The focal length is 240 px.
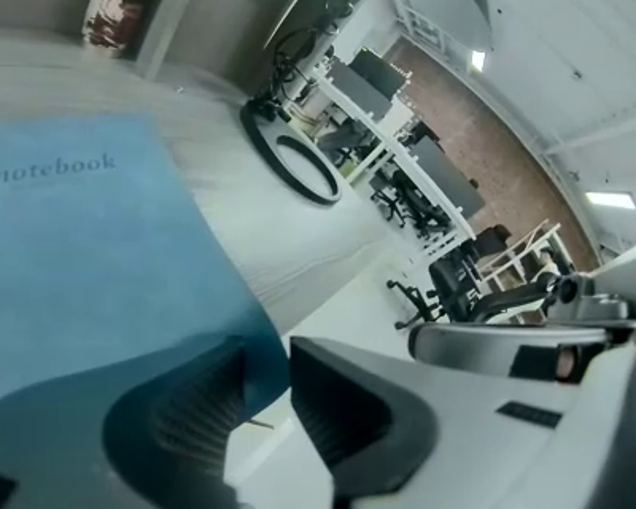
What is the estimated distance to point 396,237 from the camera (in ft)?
9.90

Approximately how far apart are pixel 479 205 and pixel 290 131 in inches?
85.64

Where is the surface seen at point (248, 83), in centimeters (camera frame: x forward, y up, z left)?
(40.5, 35.3, 13.2)

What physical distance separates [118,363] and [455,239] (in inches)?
108.41

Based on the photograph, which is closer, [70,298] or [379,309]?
[70,298]

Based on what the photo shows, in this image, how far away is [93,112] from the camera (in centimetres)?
12.4

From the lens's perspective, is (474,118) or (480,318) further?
(474,118)

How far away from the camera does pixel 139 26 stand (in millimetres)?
166

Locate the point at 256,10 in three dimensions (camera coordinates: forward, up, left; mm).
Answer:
(295, 441, 91)

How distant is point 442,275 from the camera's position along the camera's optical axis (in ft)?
5.30

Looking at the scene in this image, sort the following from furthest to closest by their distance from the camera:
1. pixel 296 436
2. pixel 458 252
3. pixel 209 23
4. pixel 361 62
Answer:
1. pixel 458 252
2. pixel 361 62
3. pixel 296 436
4. pixel 209 23

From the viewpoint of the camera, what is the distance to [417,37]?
3421mm

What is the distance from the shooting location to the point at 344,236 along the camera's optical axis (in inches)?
11.98

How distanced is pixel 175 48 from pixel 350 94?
7.661 feet

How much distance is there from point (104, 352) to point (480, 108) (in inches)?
203.90

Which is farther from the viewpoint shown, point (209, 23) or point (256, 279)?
point (209, 23)

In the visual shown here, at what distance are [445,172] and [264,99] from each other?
2.14 meters

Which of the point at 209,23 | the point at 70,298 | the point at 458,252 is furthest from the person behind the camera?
the point at 458,252

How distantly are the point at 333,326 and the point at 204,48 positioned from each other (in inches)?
52.93

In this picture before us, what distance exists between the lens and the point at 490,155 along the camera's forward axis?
3637 mm

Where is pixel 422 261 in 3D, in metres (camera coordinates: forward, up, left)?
(2.649, -0.093, -1.152)

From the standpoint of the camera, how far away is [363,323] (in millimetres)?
1560

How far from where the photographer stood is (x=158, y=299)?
107 millimetres
